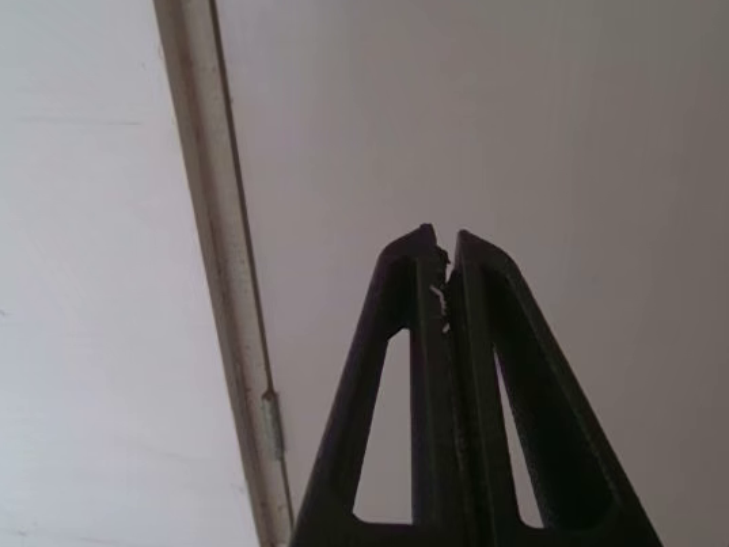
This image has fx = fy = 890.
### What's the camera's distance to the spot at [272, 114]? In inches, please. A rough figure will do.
approx. 27 in

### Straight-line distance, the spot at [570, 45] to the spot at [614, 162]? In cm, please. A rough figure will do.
approx. 10 cm

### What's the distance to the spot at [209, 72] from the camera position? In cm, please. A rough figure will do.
approx. 68 cm

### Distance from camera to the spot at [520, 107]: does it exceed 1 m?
no

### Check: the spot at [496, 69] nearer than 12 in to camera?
no

